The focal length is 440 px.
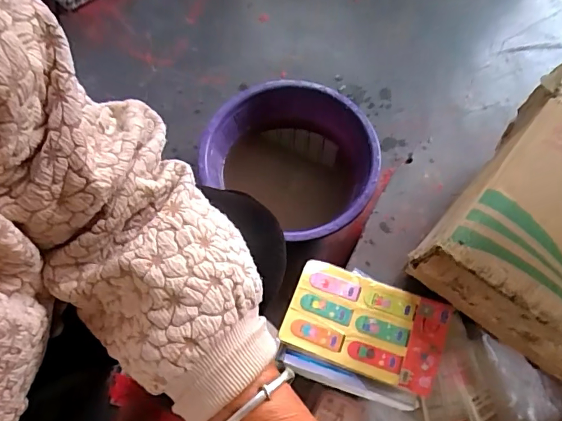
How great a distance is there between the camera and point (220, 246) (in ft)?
0.869

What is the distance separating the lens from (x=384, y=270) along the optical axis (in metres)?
0.582

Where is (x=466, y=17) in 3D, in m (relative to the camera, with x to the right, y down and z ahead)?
(0.487, -0.505, 1.140)

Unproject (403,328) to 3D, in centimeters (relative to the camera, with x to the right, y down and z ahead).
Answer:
(14.1, 13.7, 50.6)

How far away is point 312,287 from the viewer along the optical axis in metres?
0.532

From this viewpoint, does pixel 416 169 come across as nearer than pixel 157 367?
No

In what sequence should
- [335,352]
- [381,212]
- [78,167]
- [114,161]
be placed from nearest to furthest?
[78,167]
[114,161]
[335,352]
[381,212]

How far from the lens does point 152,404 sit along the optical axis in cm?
67.7

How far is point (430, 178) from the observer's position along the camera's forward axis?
63.9 centimetres

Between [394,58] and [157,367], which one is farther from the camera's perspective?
[394,58]

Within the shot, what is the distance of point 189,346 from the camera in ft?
0.791

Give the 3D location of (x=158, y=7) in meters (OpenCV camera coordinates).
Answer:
(-0.268, -0.446, 0.986)

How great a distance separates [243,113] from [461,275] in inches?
20.94

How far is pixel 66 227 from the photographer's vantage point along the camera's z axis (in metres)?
0.241

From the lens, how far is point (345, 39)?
42.85 inches

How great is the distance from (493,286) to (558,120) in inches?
6.97

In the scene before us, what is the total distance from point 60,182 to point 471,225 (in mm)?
342

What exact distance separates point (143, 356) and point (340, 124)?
0.621 m

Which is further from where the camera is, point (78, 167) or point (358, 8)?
point (358, 8)

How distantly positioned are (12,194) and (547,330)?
1.381 ft

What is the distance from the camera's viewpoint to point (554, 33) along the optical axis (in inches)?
42.96

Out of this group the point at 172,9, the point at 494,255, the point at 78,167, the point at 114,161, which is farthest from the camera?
the point at 172,9

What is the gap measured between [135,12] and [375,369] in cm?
89.3
